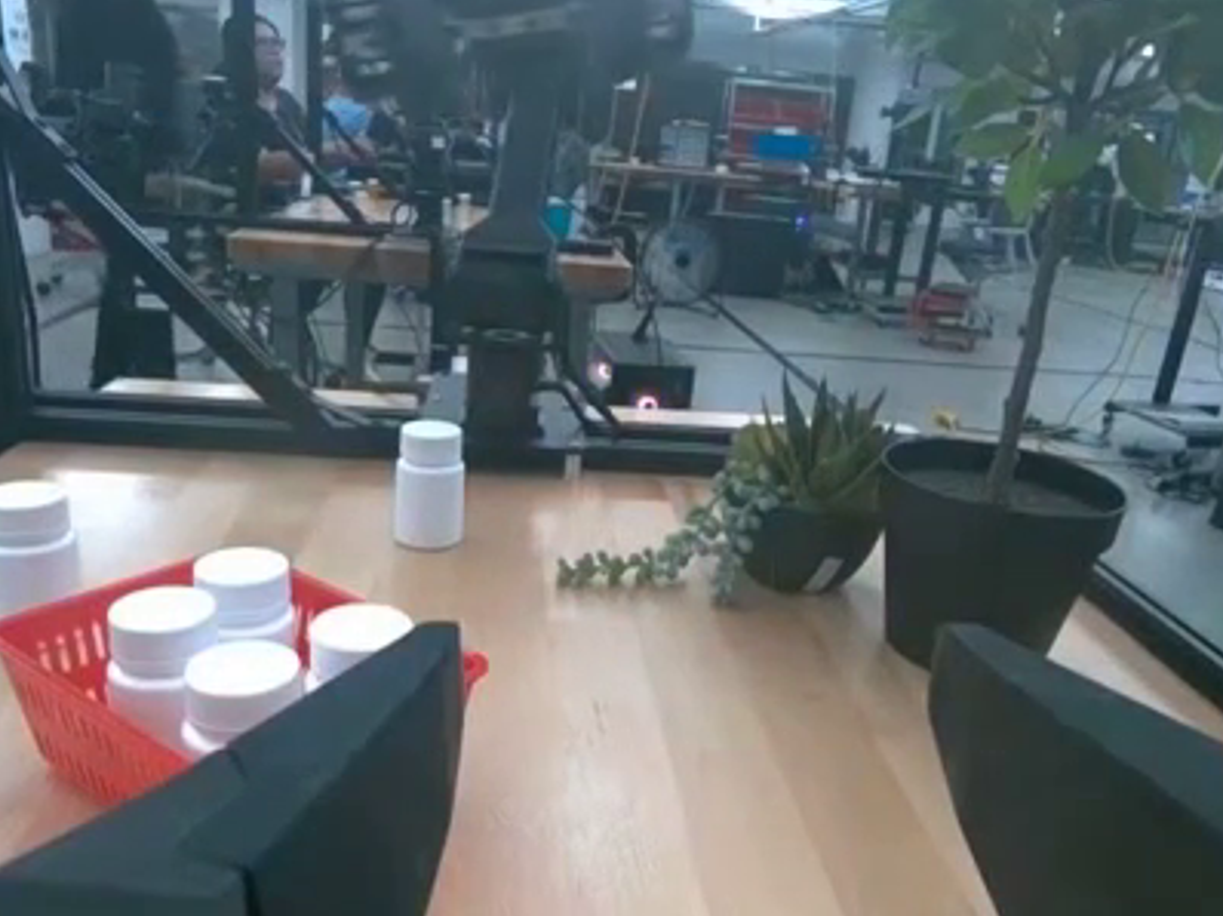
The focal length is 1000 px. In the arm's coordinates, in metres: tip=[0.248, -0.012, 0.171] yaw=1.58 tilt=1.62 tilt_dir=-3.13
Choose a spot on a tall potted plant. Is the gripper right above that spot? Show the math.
Tall potted plant: pixel (1086, 44)
Where the gripper would land: below the picture
Offset right in the picture ≈ 0.168 m
Offset up in the picture ≈ 0.335 m
Picture right, in the arm's axes = (cos(yaw), sin(yaw)) = (cos(1.58), sin(1.58)) = (-0.009, 1.000)
Picture up, in the arm's axes = (-sin(yaw), cos(yaw)) = (-1.000, -0.009)
Move = offset right * picture right + offset up * picture up = 0.168 * (-0.009, 1.000) + 0.335 * (-1.000, -0.009) = (-0.337, 0.165) m
New position = tip + move = (0.248, -0.012) + (-0.337, 0.165) = (-0.089, 0.153) m
Distance to move = sqrt((-0.337)^2 + 0.165^2) = 0.375 m
Lined up (within 0.02 m)? 0.375 >= 0.02, so no
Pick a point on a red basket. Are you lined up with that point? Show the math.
Red basket: pixel (47, 640)
Where the gripper would land: below the picture
Offset right in the picture ≈ -0.210 m
Offset up in the picture ≈ 0.234 m
Picture right, in the arm's axes = (cos(yaw), sin(yaw)) = (cos(1.58), sin(1.58)) = (-0.009, 1.000)
Picture up, in the arm's axes = (-sin(yaw), cos(yaw)) = (-1.000, -0.009)
Move = offset right * picture right + offset up * picture up = -0.210 * (-0.009, 1.000) + 0.234 * (-1.000, -0.009) = (-0.232, -0.212) m
New position = tip + move = (0.248, -0.012) + (-0.232, -0.212) = (0.016, -0.224) m
Distance to move = sqrt((-0.232)^2 + (-0.212)^2) = 0.314 m
Lined up (within 0.02 m)? 0.314 >= 0.02, so no
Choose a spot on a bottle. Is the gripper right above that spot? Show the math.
Bottle: pixel (29, 542)
Where the gripper would land: below the picture
Offset right in the picture ≈ -0.258 m
Offset up in the picture ≈ 0.309 m
Picture right, in the arm's axes = (cos(yaw), sin(yaw)) = (cos(1.58), sin(1.58)) = (-0.009, 1.000)
Picture up, in the arm's axes = (-sin(yaw), cos(yaw)) = (-1.000, -0.009)
Move = offset right * picture right + offset up * picture up = -0.258 * (-0.009, 1.000) + 0.309 * (-1.000, -0.009) = (-0.307, -0.261) m
New position = tip + move = (0.248, -0.012) + (-0.307, -0.261) = (-0.059, -0.273) m
Distance to move = sqrt((-0.307)^2 + (-0.261)^2) = 0.403 m
Lined up (within 0.02 m)? 0.403 >= 0.02, so no
